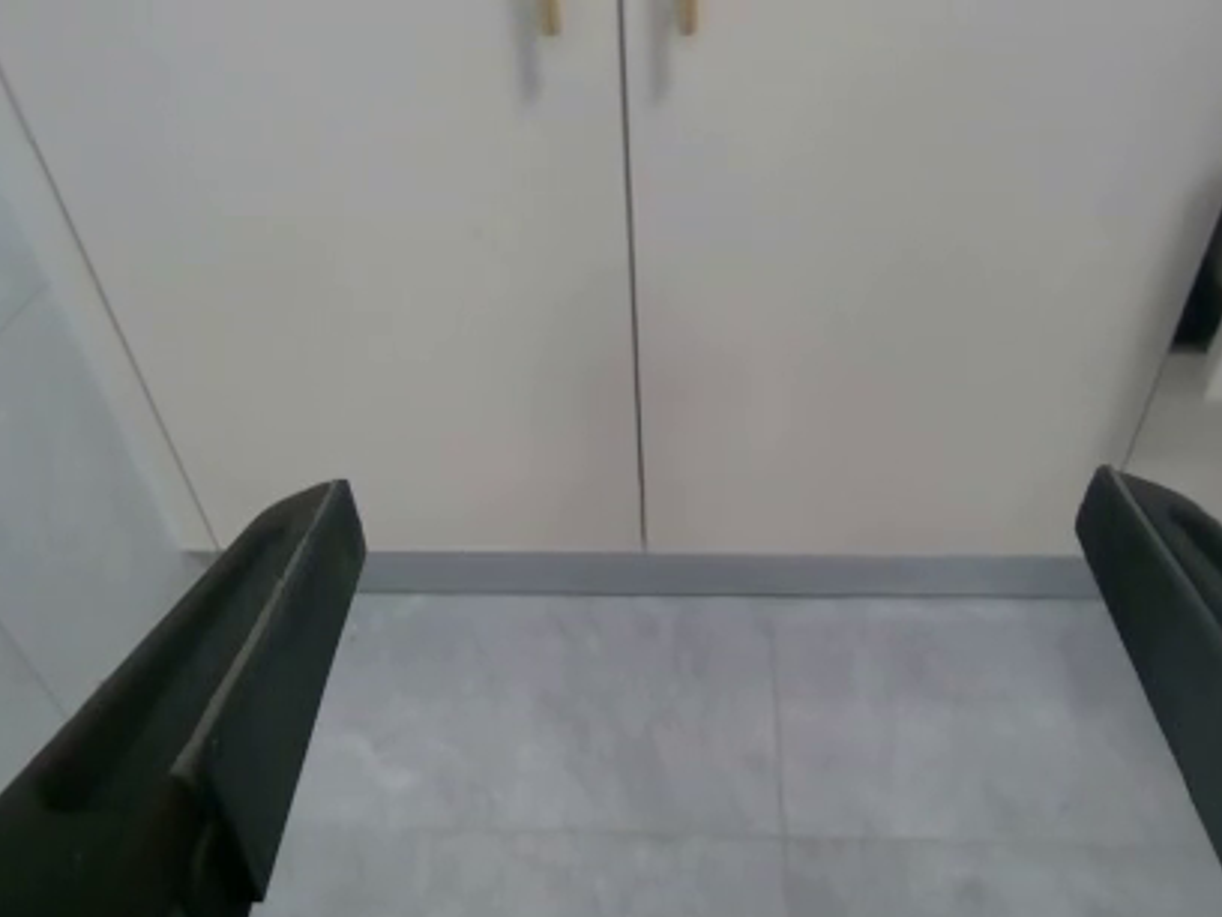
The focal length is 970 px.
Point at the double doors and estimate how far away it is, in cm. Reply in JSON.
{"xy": [594, 271], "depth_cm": 69.5}
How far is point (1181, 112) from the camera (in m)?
0.608
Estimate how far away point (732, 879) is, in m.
0.784
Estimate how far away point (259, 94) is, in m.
0.610
